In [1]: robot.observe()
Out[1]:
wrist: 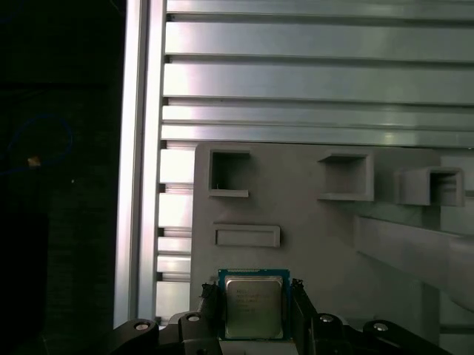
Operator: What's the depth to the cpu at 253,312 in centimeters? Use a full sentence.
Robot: The cpu at 253,312 sits 15 centimeters from the camera.
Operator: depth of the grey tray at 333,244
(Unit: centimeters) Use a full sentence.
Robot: The camera depth at the grey tray at 333,244 is 26 centimeters.
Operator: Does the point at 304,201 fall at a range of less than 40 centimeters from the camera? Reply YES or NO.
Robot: YES
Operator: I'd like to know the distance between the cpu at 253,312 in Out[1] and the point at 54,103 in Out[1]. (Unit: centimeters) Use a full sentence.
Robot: Going straight from the cpu at 253,312 in Out[1] to the point at 54,103 in Out[1] covers 131 centimeters.
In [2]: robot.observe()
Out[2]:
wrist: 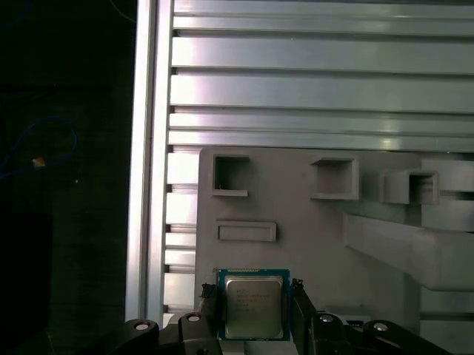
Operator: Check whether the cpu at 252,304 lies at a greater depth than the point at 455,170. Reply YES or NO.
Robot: NO
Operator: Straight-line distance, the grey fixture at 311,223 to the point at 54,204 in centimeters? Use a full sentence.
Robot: The estimated distance from the point at 54,204 to the grey fixture at 311,223 is 120 centimeters.
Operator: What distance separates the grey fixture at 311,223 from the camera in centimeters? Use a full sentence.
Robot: Seen from the camera, the grey fixture at 311,223 lies at a depth of 28 centimeters.
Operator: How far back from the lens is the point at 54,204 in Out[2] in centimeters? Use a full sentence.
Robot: Relative to the camera, the point at 54,204 in Out[2] sits at a depth of 117 centimeters.
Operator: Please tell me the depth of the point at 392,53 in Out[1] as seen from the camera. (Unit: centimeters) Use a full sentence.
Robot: The estimated depth of the point at 392,53 in Out[1] from the camera is 27 centimeters.
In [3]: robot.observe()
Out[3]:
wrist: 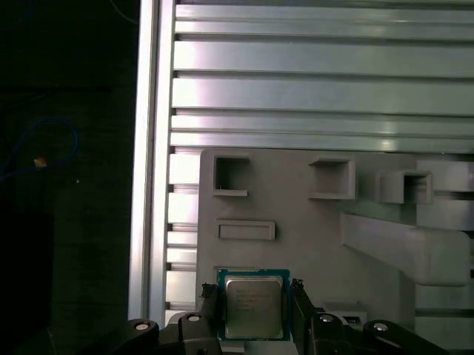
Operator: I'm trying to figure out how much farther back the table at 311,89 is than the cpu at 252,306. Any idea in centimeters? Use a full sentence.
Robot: The depth offset of the table at 311,89 relative to the cpu at 252,306 is 16 centimeters.
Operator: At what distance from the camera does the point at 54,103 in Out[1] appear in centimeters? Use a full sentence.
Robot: The point at 54,103 in Out[1] has a depth from the camera of 116 centimeters.
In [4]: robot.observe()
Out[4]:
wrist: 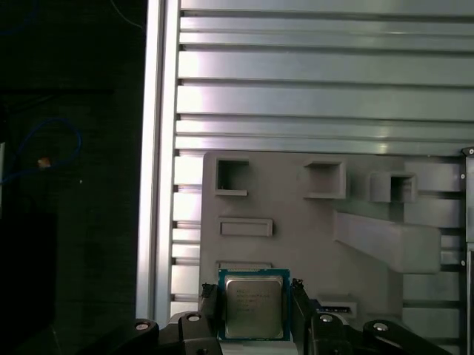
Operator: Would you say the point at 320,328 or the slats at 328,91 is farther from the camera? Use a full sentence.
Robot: Measured from the camera, the farther of the point at 320,328 and the slats at 328,91 is the slats at 328,91.
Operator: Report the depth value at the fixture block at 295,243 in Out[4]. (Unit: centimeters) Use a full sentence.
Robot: The depth of the fixture block at 295,243 in Out[4] is 31 centimeters.
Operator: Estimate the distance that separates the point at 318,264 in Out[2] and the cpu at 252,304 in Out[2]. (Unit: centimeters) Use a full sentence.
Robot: The point at 318,264 in Out[2] and the cpu at 252,304 in Out[2] are 16 centimeters apart.
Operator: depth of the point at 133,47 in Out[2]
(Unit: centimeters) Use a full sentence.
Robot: In camera coordinates, the point at 133,47 in Out[2] has a depth of 119 centimeters.
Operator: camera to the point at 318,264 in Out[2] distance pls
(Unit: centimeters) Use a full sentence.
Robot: The range from the camera to the point at 318,264 in Out[2] is 28 centimeters.
